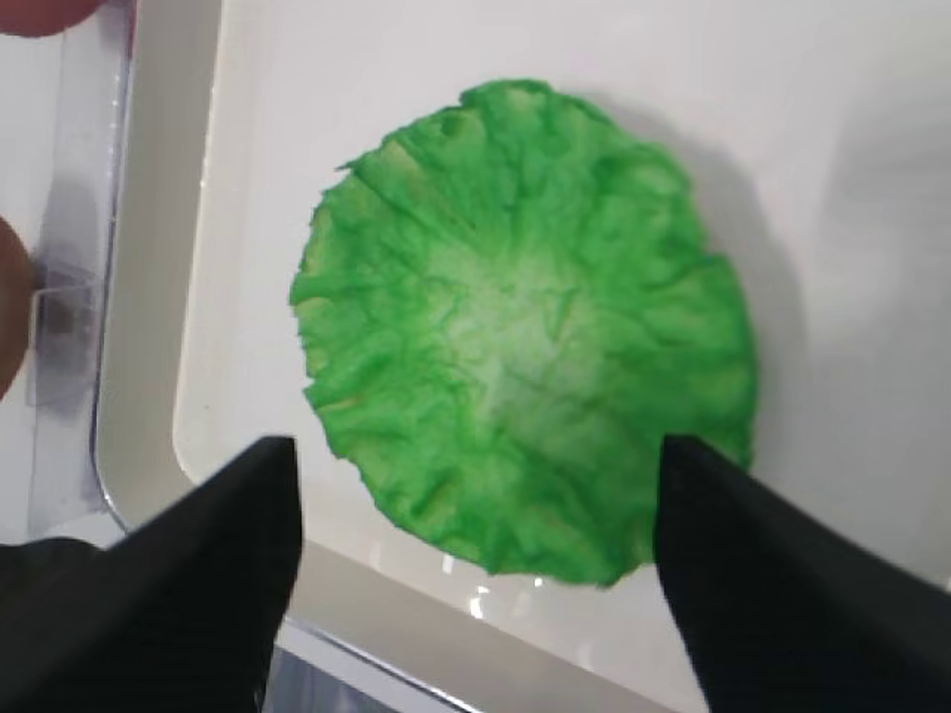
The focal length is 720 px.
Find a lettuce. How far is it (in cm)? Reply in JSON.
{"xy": [520, 312], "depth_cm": 17.2}
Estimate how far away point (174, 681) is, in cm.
7.5
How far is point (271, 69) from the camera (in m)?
0.222
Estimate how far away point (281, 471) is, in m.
0.110
